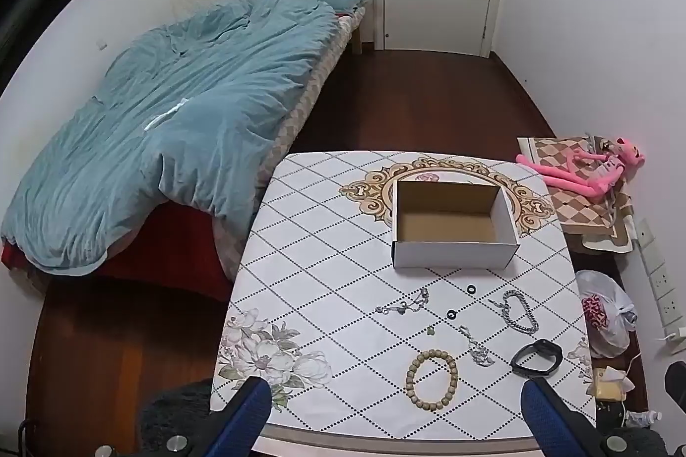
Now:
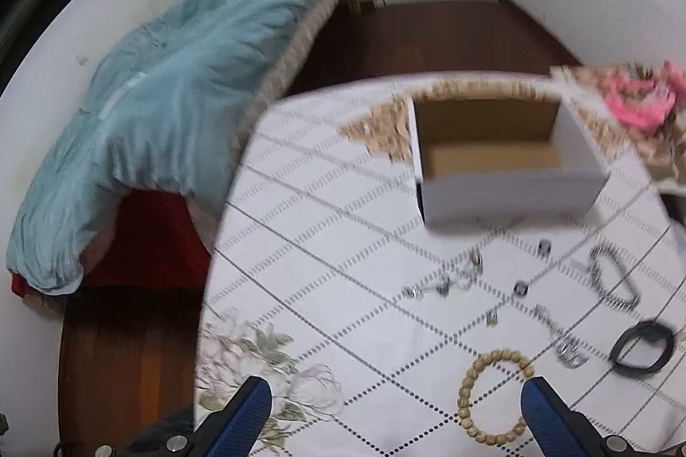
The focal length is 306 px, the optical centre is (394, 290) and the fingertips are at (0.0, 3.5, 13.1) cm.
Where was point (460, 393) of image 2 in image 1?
[407, 374]
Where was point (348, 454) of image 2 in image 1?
[332, 411]
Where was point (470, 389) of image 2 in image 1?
[414, 373]
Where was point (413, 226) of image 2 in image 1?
[386, 267]
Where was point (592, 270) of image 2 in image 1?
[503, 306]
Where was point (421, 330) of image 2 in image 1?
[385, 334]
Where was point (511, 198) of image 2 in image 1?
[453, 256]
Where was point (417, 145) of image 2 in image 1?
[395, 213]
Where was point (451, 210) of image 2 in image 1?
[412, 261]
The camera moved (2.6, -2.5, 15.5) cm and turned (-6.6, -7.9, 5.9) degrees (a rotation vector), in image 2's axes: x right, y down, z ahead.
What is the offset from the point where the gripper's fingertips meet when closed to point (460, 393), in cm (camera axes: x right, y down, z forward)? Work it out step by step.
In image 1: (407, 374)
Lens distortion: small
With the camera's turn undone = (407, 374) rotated by (6.6, 7.9, -5.9) degrees = (456, 334)
Disparity in y = 334 − 393 = -59 px
Pixels from centre = 334 − 290 = 44 px
Depth = (focal length × move down − pixels from centre × move ahead) ÷ disparity = (306 × (-2.5) − 44 × 15.5) ÷ (-59) = (-765 − 682) ÷ (-59) = -1447 ÷ (-59) = 24.5 cm
Right of the camera ≈ 5.6 cm
Down from the camera ≈ 8.8 cm
Offset = (right, down, depth) − fingertips = (5.6, 8.8, 24.5) − (0.0, 3.5, 13.1) = (5.6, 5.3, 11.4) cm
Would the fingertips close on that exact spot? no
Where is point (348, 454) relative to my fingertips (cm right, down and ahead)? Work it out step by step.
In image 1: (332, 411)
Lens distortion: too large to triangulate
Depth ≈ 23.4 cm
Right of the camera ≈ -4.0 cm
Down from the camera ≈ 14.2 cm
Offset = (right, down, depth) − fingertips = (-4.0, 14.2, 23.4) − (0.0, 3.5, 13.1) = (-4.0, 10.7, 10.3) cm
Would the fingertips close on that exact spot? no
